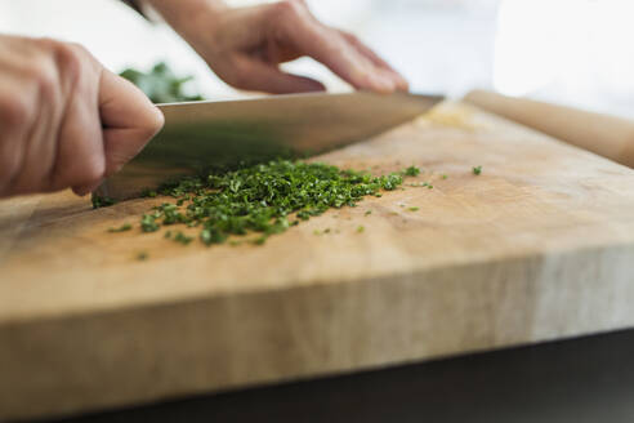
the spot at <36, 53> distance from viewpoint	20.0 cm
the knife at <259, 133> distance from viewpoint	32.2 cm
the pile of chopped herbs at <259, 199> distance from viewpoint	25.6 cm
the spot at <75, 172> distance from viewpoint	21.6 cm
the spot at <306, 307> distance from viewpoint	18.9 cm
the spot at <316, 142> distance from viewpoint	34.6 cm
